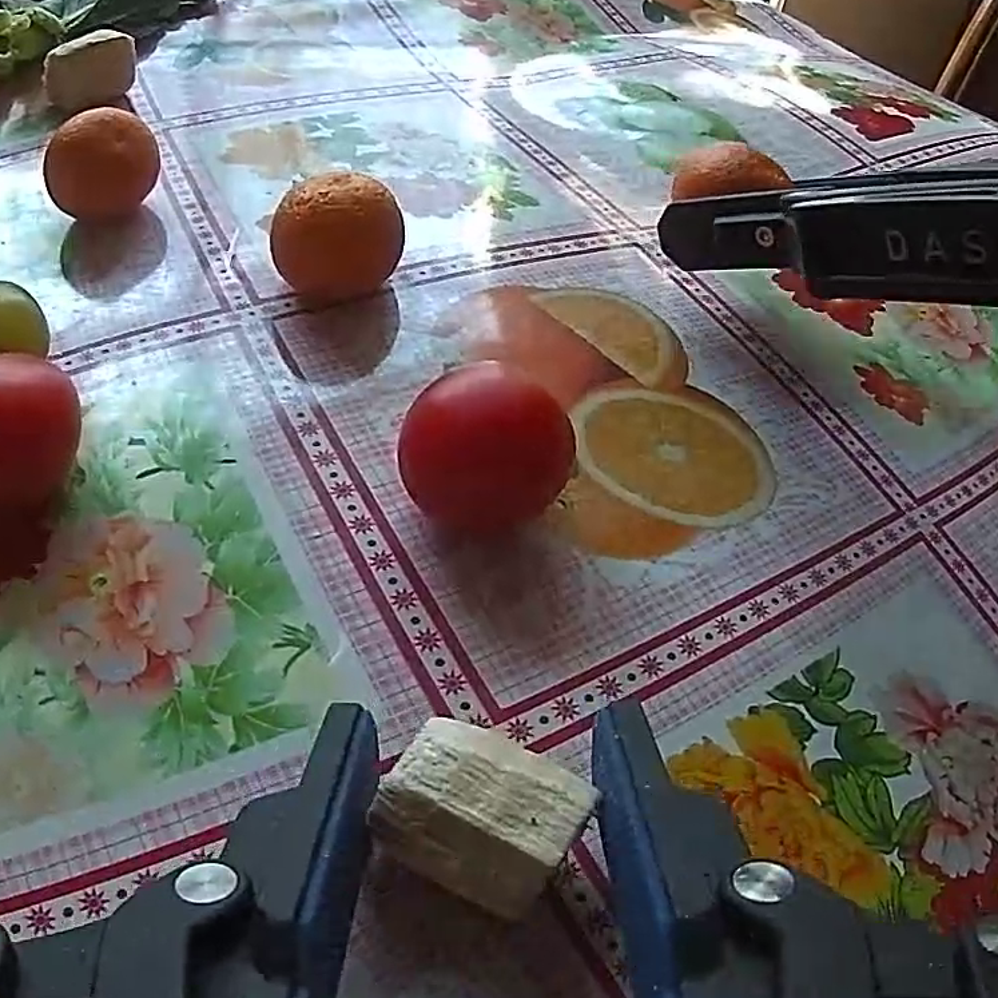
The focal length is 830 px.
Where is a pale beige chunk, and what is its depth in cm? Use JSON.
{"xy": [473, 810], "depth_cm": 10.3}
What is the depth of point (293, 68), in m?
0.296
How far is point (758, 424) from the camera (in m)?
0.196
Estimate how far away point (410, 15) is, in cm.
33.8
